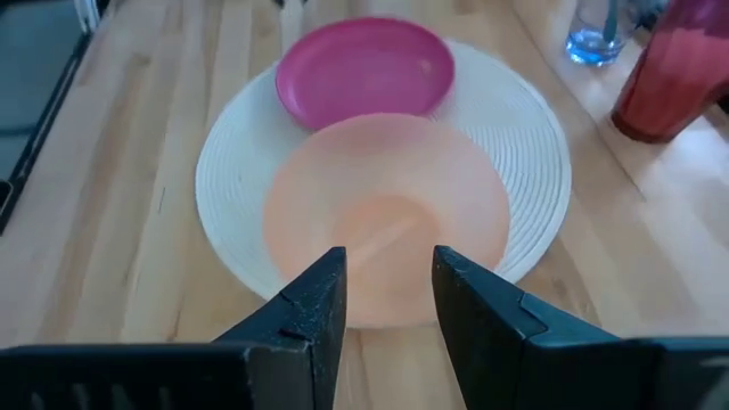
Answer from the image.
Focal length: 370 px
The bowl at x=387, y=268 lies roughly 202 mm from the fingertips.
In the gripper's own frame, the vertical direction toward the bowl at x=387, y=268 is down.
